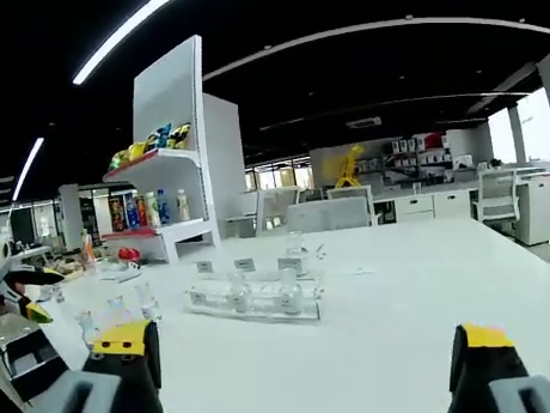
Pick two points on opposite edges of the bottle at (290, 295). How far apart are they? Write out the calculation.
Actual size ≈ 9.0 cm
Endpoints: (290, 268), (290, 314)
Size in the image = 314 − 268 = 46 px
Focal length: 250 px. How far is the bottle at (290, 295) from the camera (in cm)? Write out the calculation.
Distance = focal length × actual size ÷ size in the image = 250 × 9.0 ÷ 46 = 48.9 cm
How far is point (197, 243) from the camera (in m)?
1.51
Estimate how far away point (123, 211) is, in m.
1.30
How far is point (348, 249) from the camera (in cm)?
90.2
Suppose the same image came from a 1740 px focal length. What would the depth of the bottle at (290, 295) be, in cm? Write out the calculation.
Distance = focal length × actual size ÷ size in the image = 1740 × 9.0 ÷ 46 = 340.4 cm
